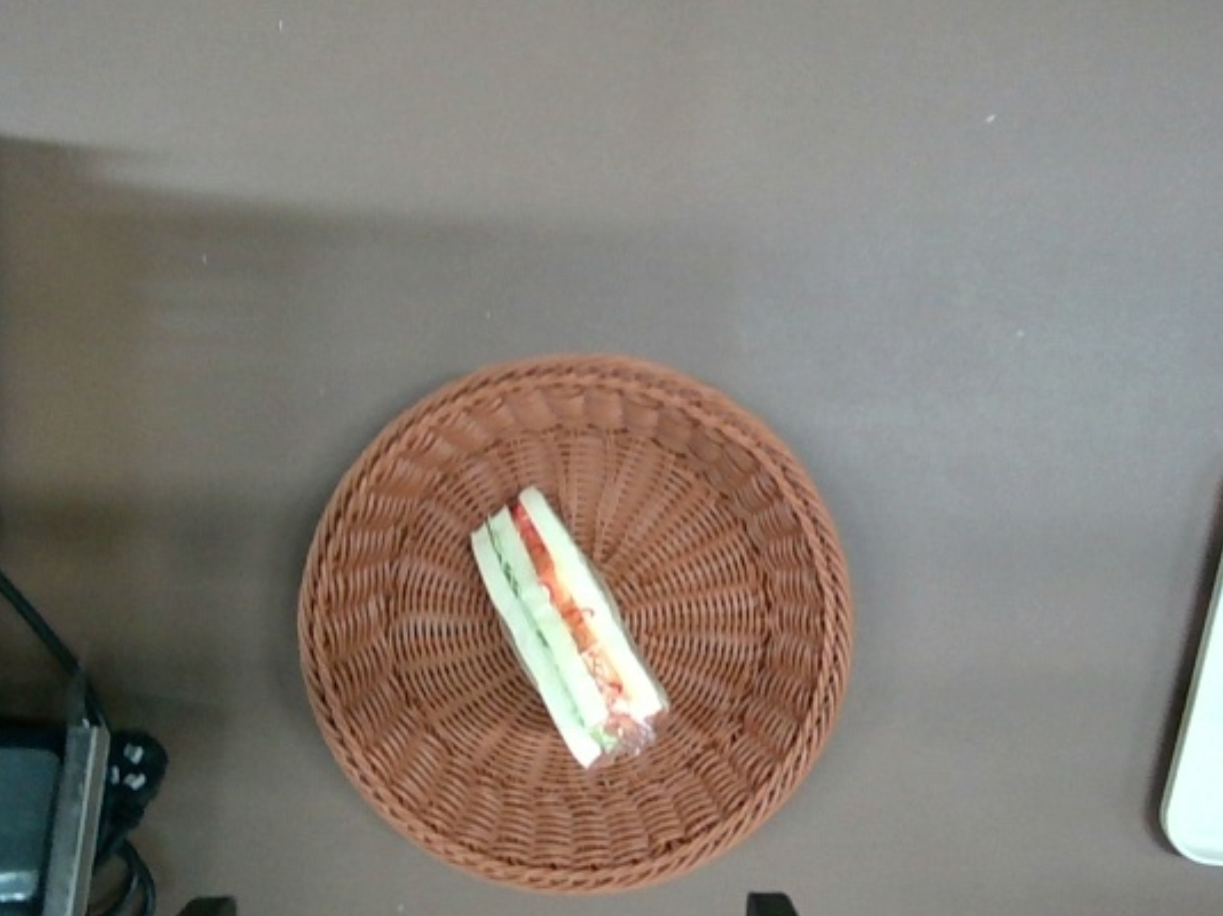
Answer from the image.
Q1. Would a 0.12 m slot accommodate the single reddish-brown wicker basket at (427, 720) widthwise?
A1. nope

